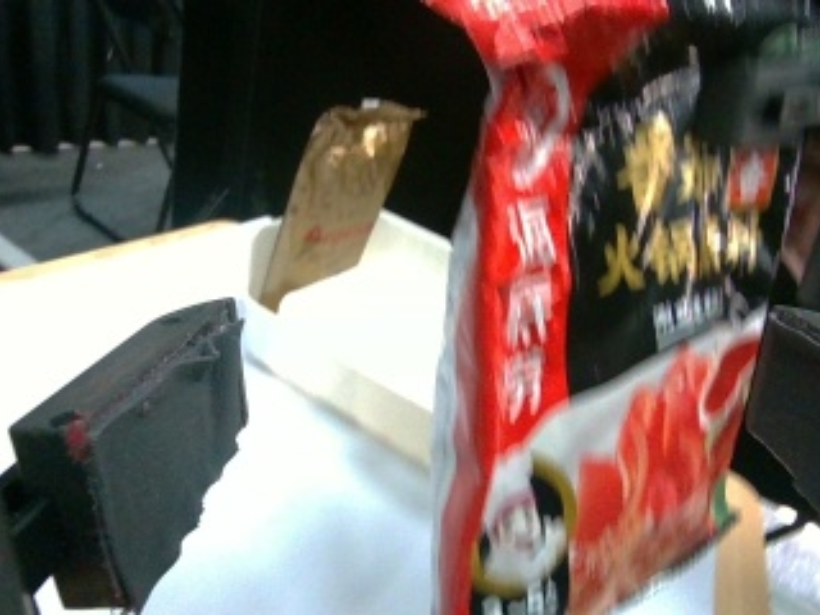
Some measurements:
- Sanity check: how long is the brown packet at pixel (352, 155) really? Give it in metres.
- 0.132 meters
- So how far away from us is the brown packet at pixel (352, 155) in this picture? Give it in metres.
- 0.344 meters
